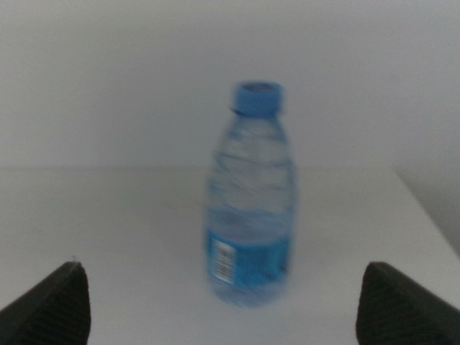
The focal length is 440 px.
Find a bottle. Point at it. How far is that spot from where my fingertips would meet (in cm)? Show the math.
Where the fingertips would meet: pixel (221, 299), depth ≈ 11.9 cm
Bottle: pixel (251, 181), depth ≈ 29.1 cm
Ahead = object depth - fingertip depth = 29.1 - 11.9 = 17.2 cm
Right of the fingertips ≈ 3.1 cm
Down from the fingertips ≈ -3.1 cm
Straight-line distance = √(ahead² + right² + down²) = √(17.2² + 3.1² + (-3.1)²) = 17.7 cm
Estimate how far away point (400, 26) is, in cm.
45.7
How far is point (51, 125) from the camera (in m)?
0.525
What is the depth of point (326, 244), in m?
0.404
